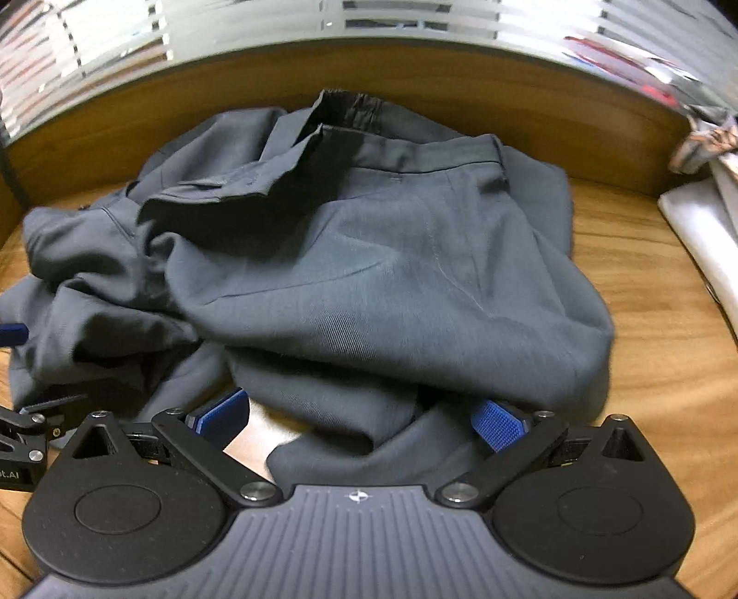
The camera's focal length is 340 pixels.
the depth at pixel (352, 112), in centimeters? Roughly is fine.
29
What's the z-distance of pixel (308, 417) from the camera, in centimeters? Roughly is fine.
16
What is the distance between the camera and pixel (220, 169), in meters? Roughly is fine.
0.28
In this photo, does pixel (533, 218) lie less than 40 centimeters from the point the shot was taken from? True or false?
True.
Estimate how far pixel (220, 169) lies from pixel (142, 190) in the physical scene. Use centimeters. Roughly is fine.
9
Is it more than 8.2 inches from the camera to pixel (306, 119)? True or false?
True.
